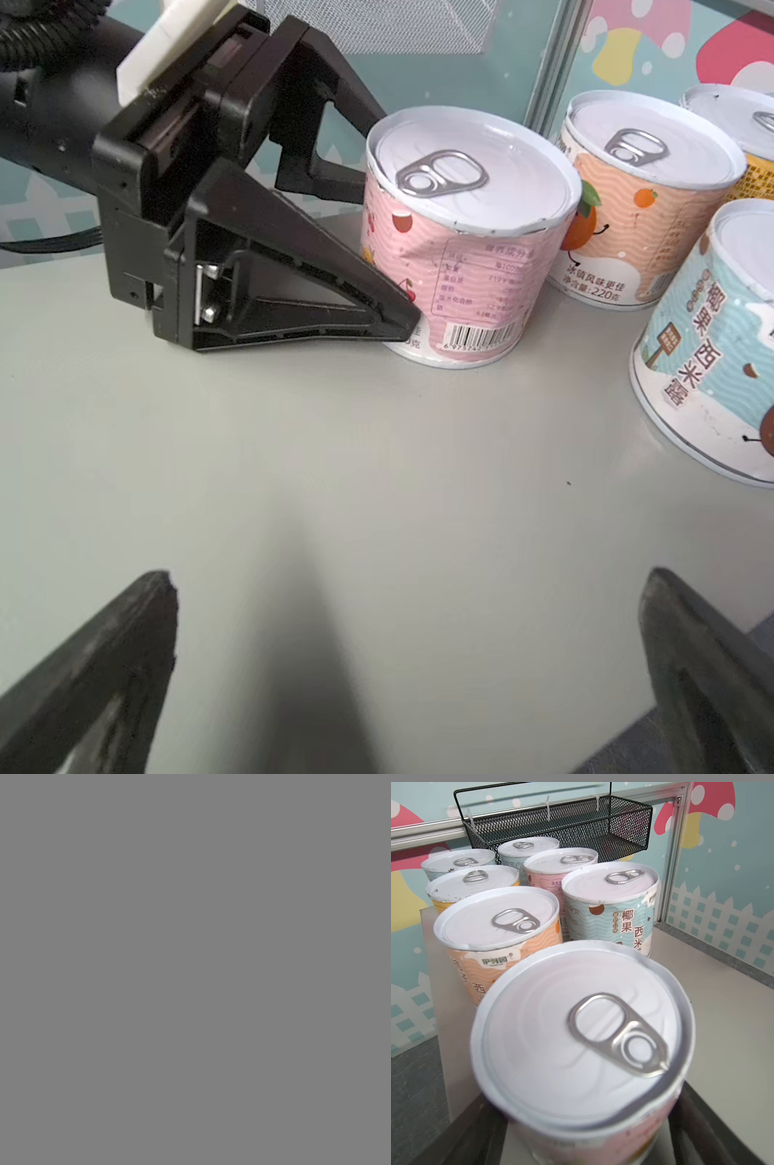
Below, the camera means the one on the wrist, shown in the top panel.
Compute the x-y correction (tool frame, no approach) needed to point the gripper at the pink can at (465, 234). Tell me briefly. 2.0 centimetres right and 4.3 centimetres up.
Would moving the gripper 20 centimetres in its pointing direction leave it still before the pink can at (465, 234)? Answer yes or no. No
